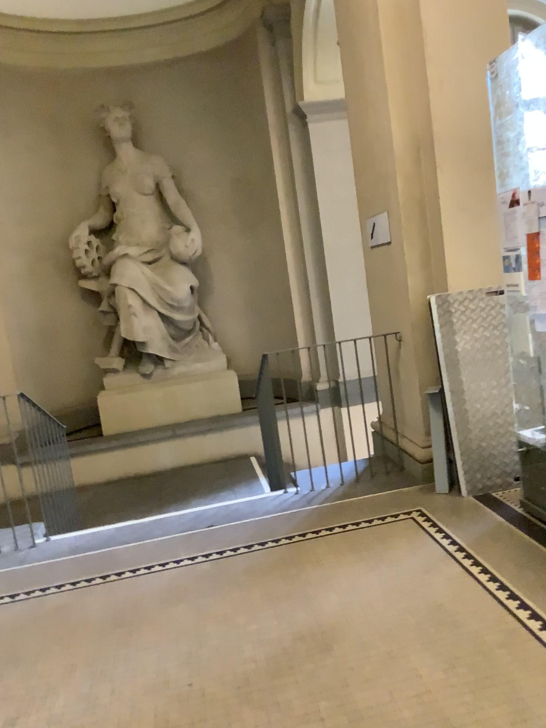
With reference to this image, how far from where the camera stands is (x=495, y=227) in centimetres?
349

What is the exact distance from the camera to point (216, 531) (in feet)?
12.0

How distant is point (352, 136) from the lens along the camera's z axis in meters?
4.18

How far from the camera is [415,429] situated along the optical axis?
418 cm

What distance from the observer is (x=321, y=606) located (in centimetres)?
269

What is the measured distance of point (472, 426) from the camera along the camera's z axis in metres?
3.71

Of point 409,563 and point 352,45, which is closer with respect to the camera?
point 409,563

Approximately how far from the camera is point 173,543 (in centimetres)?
356

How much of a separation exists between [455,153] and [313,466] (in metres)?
2.25

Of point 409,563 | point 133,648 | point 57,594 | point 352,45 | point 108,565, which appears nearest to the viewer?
point 133,648

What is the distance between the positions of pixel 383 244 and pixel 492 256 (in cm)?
81

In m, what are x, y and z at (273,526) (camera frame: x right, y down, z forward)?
(-0.01, 0.99, 3.61)

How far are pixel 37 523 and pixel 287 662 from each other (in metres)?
2.30

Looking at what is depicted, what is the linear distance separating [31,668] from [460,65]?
12.8 feet

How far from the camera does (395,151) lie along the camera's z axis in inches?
151

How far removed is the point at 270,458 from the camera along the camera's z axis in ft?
13.9

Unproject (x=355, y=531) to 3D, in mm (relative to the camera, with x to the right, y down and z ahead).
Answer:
(461, 963, 3395)

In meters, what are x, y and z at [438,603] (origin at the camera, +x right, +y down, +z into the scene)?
(0.70, 1.03, 2.56)

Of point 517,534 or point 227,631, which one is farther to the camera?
point 517,534

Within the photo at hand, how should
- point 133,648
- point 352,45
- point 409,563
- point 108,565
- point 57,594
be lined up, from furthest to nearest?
point 352,45 → point 108,565 → point 57,594 → point 409,563 → point 133,648

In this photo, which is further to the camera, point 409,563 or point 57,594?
point 57,594

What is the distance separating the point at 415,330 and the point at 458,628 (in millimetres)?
2049

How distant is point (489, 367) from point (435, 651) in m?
1.94
